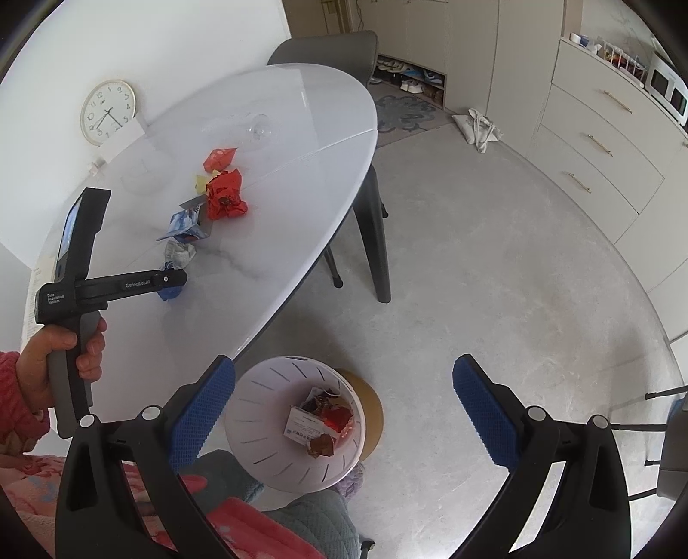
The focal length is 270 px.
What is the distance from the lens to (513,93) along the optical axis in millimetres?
1028

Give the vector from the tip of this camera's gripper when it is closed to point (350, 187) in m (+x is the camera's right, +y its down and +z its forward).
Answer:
(0.007, -0.154, 0.180)

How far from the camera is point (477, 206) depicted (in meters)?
1.175

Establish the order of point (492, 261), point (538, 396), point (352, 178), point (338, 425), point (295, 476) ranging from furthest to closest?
point (492, 261) → point (538, 396) → point (338, 425) → point (295, 476) → point (352, 178)

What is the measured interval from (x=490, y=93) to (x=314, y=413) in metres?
1.919

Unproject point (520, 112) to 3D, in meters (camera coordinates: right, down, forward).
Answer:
(1.066, -1.030, 1.083)

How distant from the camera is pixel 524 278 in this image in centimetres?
96.9

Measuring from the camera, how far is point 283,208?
0.308 m

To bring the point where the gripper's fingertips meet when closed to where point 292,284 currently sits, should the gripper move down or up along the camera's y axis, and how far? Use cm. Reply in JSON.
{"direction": "up", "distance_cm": 3.5}

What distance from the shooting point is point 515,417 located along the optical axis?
0.199 ft

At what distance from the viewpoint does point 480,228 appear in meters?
1.113

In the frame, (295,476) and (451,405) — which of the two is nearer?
(295,476)

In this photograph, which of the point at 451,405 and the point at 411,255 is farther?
the point at 411,255

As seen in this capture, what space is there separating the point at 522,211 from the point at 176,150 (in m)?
1.477

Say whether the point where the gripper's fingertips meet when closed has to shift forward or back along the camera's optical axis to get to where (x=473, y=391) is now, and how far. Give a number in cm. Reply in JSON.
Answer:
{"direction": "back", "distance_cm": 4.5}

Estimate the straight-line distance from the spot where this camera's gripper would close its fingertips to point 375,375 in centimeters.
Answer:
82.9

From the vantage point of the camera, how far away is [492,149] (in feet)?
4.513

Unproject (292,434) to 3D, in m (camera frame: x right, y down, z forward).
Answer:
(-0.116, 0.345, 0.533)

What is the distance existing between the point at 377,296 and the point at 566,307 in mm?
878

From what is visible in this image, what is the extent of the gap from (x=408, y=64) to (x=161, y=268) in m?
2.423

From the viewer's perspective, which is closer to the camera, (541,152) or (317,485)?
(317,485)

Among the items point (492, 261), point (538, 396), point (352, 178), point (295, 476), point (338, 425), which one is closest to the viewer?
point (352, 178)

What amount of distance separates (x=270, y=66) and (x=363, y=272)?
0.899m

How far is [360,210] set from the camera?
570 millimetres

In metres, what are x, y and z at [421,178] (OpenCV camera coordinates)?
(0.418, -0.564, 1.307)

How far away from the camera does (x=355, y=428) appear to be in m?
0.465

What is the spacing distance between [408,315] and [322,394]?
515 millimetres
